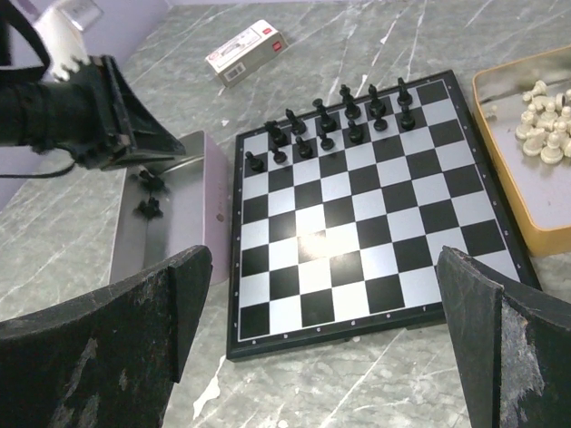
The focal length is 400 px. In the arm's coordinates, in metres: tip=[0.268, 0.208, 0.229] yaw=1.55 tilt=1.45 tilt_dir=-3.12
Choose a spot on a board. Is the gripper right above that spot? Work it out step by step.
Board: at (349, 215)
Going straight down, the gripper lands at: (408, 369)
Error right in the image ≈ -0.044 m
Error up in the image ≈ 0.147 m
Image right, in the arm's axes = (cos(yaw), sin(yaw)) = (cos(1.55), sin(1.55)) = (0.021, 1.000)
Image up, in the arm's axes = (-sin(yaw), cos(yaw)) = (-1.000, 0.021)
Move = error right · image right + error up · image up = -0.044 · (0.021, 1.000) + 0.147 · (-1.000, 0.021) = (-0.148, -0.041) m
Goal = tip + move = (0.268, 0.208) + (-0.148, -0.041) = (0.120, 0.167) m
Length of the move = √((-0.148)² + (-0.041)²) = 0.154 m
Lined up (within 0.02 m)? 0.154 ≥ 0.02, so no
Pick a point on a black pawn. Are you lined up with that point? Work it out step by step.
Black pawn: at (255, 162)
Going straight down, the gripper lands at: (408, 369)
Error right in the image ≈ -0.157 m
Error up in the image ≈ 0.236 m
Image right, in the arm's axes = (cos(yaw), sin(yaw)) = (cos(1.55), sin(1.55)) = (0.021, 1.000)
Image up, in the arm's axes = (-sin(yaw), cos(yaw)) = (-1.000, 0.021)
Move = error right · image right + error up · image up = -0.157 · (0.021, 1.000) + 0.236 · (-1.000, 0.021) = (-0.239, -0.152) m
Goal = tip + move = (0.268, 0.208) + (-0.239, -0.152) = (0.029, 0.056) m
Length of the move = √((-0.239)² + (-0.152)²) = 0.283 m
Lined up (within 0.02 m)? 0.283 ≥ 0.02, so no
